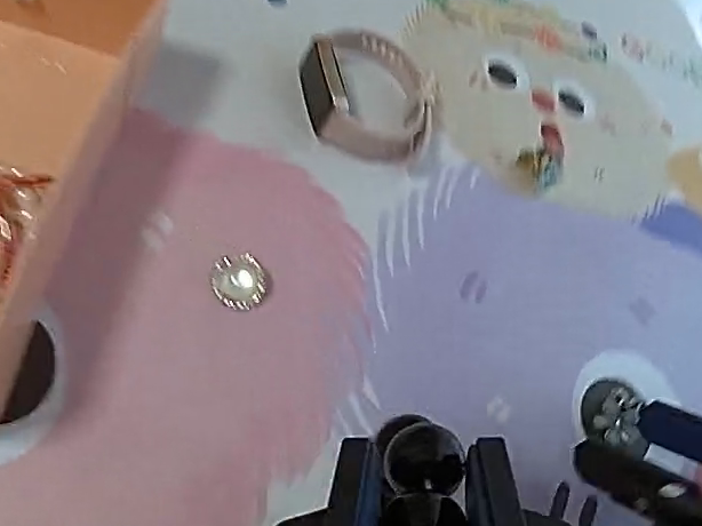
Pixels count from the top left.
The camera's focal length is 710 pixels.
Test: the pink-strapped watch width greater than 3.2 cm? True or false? True.
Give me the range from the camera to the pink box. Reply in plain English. Estimated at 26.2 cm.
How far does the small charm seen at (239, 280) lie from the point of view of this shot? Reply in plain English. Maybe 25.4 cm.
